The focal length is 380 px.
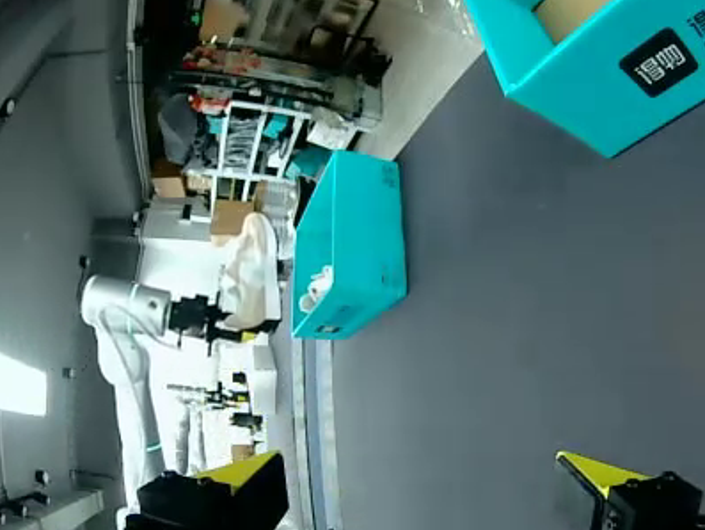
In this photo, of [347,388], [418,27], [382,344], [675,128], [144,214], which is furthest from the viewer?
[144,214]

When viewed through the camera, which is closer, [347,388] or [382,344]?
[382,344]

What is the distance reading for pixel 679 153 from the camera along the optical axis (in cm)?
21.7

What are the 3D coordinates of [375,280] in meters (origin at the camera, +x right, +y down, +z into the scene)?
(0.040, 0.026, 0.644)

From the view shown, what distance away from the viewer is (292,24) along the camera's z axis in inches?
169.32

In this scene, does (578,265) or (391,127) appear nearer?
(578,265)

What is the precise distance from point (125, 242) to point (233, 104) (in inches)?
118.33

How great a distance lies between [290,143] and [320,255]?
10.279 ft

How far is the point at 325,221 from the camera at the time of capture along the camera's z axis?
3.231 ft

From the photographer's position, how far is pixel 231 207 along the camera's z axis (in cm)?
302.6

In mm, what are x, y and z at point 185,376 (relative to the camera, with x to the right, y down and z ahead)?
(-2259, 1353, 4438)

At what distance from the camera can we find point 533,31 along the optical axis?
0.350 m

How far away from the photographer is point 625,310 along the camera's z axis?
0.258 meters

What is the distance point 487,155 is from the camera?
48.7 cm

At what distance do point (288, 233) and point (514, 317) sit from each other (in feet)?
9.041

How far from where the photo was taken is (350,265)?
636 millimetres

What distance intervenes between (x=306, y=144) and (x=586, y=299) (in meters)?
4.061

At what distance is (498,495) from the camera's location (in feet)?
1.184

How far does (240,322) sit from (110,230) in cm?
532.9

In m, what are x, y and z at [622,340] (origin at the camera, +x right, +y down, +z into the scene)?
(0.231, 0.059, 0.256)

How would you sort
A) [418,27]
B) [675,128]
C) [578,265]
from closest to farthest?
[675,128]
[578,265]
[418,27]

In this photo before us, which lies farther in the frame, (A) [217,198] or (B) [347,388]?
(A) [217,198]

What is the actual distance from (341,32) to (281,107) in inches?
73.28
